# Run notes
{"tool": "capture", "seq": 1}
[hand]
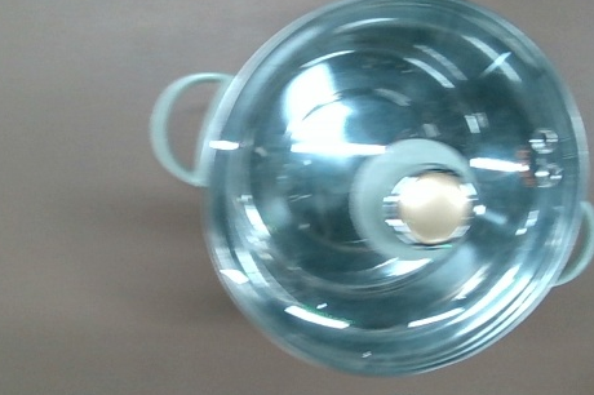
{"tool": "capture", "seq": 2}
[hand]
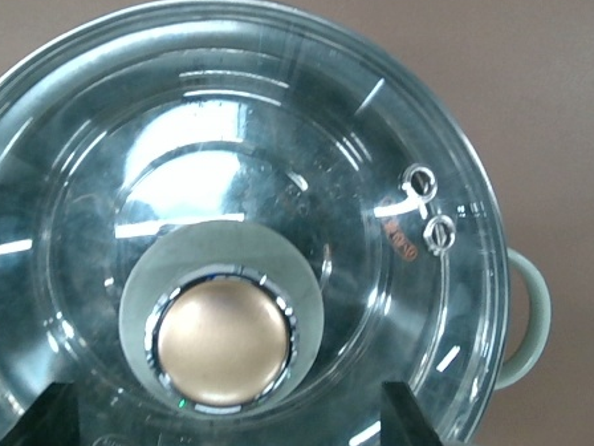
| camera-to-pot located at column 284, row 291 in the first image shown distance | 35.4 cm |
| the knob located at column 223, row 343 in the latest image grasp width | 3.7 cm |
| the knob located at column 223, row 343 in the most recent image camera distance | 14.7 cm |
